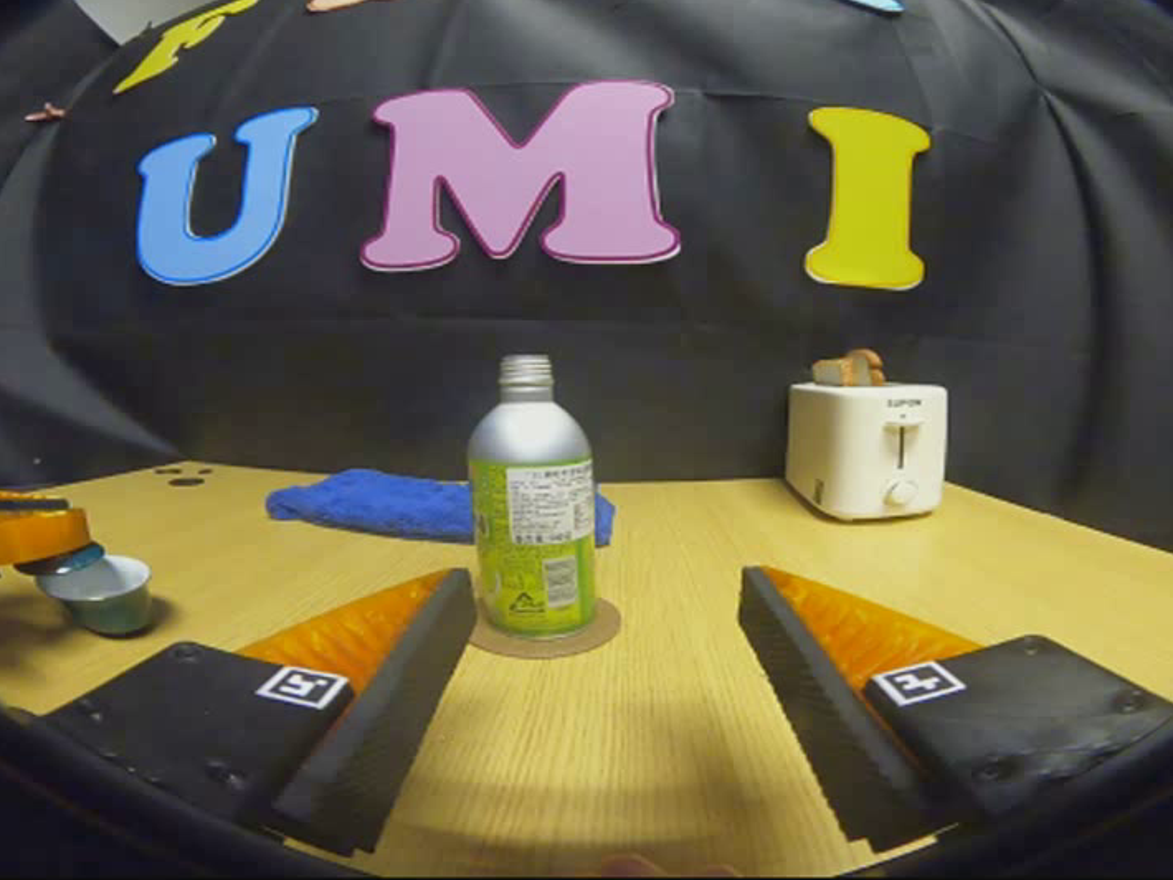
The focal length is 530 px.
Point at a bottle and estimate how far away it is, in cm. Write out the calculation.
Pixel: (532, 496)
Edge pixels: (469, 501), (596, 493)
Span in the image = √((596 − 469)² + (501 − 493)²) = 127 px
Physical span ≈ 6.6 cm
Depth = focal length × physical span / span in the image = 530 × 6.6 / 127 = 27.5 cm
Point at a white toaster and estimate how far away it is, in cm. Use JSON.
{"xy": [866, 448], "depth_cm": 45.0}
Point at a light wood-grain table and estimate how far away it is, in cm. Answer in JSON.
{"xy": [635, 752], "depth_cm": 16.7}
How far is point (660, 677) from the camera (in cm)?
22.8
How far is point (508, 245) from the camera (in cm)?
56.6
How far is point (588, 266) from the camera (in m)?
0.579
